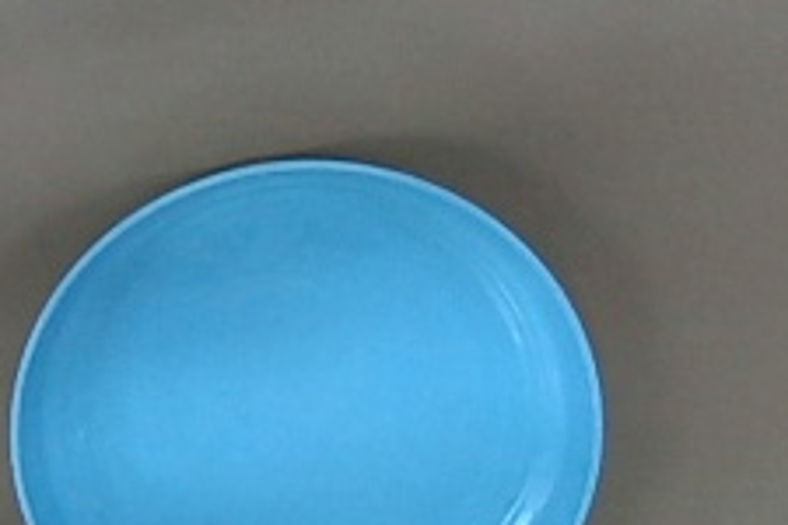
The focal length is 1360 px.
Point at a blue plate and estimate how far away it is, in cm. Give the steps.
Pixel: (309, 407)
Endpoints: (12, 430), (600, 430)
Apparent size = 600 - 12 = 588 px
Real size ≈ 19.9 cm
Depth = focal length * real size / apparent size = 1360 * 19.9 / 588 = 46.0 cm
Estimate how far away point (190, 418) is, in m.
0.475
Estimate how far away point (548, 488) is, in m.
0.470
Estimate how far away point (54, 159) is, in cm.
46.2
